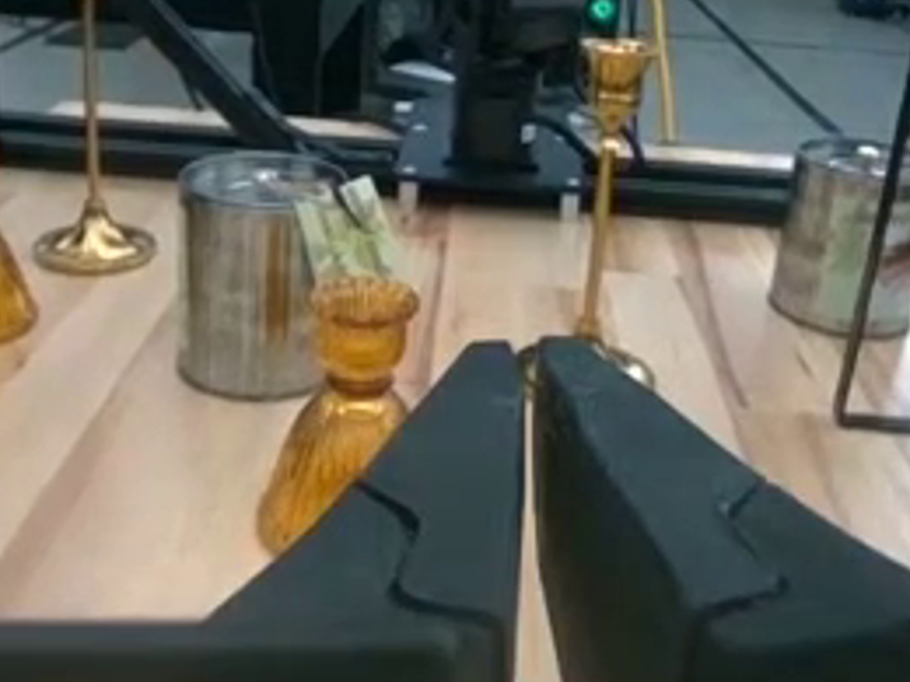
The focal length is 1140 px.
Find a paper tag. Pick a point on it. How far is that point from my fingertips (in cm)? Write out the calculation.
Where the fingertips would meet: at (531, 385), depth ≈ 10.9 cm
Paper tag: at (341, 218), depth ≈ 48.0 cm
Ahead = object depth - fingertip depth = 48.0 - 10.9 = 37.1 cm
Right of the fingertips ≈ -4.4 cm
Down from the fingertips ≈ -0.8 cm
Distance = √(ahead² + right² + down²) = √(37.1² + (-4.4)² + (-0.8)²) = 37.4 cm
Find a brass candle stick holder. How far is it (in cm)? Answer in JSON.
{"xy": [92, 250], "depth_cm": 63.1}
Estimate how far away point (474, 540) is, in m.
0.066
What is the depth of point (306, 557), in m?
0.065
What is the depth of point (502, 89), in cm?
75.4
